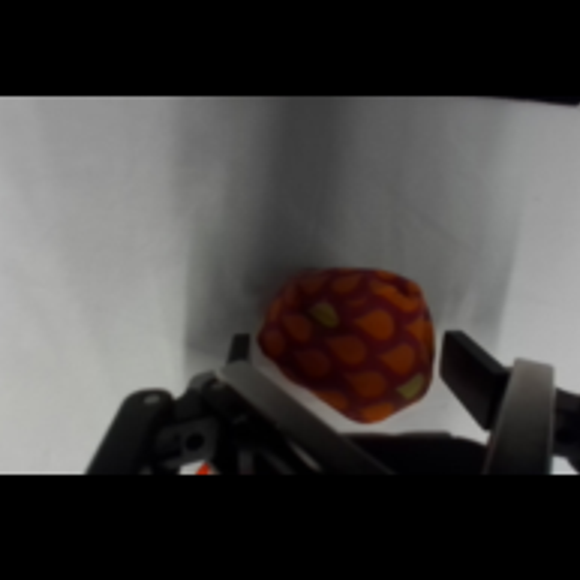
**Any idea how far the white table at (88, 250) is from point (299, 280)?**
roughly 9.8 cm

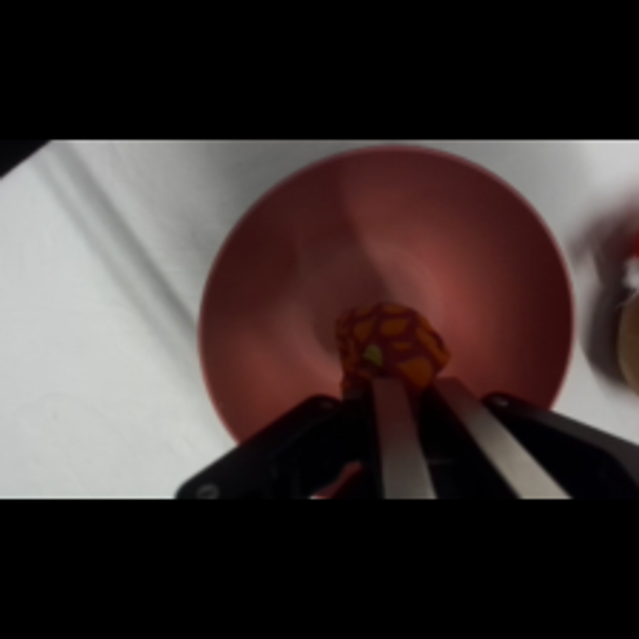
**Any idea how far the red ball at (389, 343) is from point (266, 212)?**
roughly 8.0 cm

